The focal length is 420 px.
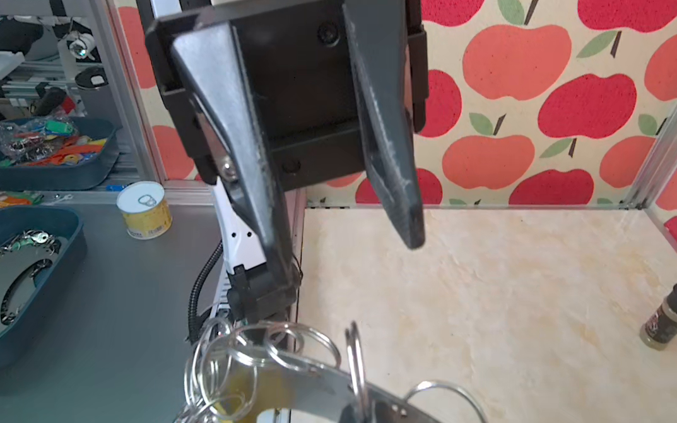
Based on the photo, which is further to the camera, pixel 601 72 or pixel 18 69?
pixel 18 69

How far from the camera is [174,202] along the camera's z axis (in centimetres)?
83.5

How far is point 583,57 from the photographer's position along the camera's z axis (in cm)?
70.0

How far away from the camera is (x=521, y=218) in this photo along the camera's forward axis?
0.824 m

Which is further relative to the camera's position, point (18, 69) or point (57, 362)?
point (18, 69)

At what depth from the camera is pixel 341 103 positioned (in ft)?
0.553

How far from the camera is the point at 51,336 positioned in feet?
2.096

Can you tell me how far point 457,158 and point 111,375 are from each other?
66.6 centimetres

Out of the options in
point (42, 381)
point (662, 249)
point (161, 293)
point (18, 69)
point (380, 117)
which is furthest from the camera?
point (18, 69)

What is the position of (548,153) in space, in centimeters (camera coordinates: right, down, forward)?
(43.1, -11.2, 83.2)

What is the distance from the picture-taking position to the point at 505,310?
0.675m

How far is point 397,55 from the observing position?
4.83 inches

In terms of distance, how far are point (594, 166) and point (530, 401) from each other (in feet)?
1.684

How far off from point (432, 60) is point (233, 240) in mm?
436

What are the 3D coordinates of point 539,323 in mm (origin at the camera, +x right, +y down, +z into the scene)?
(319, 163, 658)

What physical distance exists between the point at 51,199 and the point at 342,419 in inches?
36.23

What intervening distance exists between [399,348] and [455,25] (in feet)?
1.582

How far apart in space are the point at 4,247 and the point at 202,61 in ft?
2.530

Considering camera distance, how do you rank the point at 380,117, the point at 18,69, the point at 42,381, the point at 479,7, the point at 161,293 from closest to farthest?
the point at 380,117
the point at 42,381
the point at 479,7
the point at 161,293
the point at 18,69

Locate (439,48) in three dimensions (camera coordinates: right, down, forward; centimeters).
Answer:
(17.3, -25.8, 69.0)

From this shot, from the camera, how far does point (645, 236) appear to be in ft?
2.603

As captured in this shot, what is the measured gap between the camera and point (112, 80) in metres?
0.717
